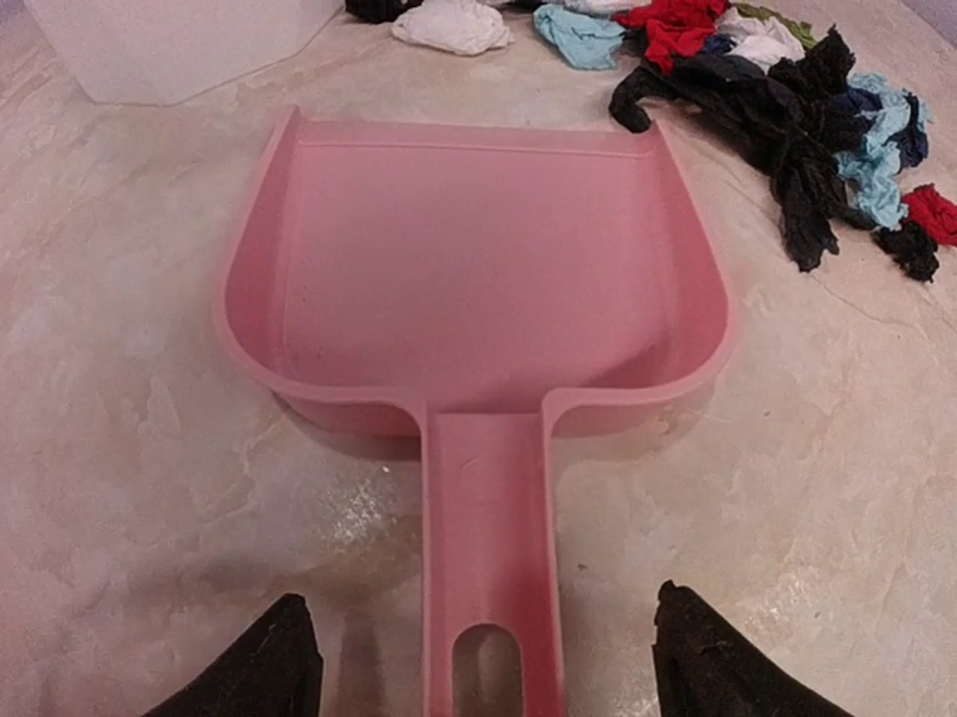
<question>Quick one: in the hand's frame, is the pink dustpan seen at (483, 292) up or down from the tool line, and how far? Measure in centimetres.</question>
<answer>3.5 centimetres up</answer>
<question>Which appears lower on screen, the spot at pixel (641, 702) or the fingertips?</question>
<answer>the spot at pixel (641, 702)</answer>
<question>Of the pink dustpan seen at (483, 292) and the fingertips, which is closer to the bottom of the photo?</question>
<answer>the fingertips</answer>
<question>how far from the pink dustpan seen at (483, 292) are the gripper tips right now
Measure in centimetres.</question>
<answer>approx 9.7 centimetres</answer>
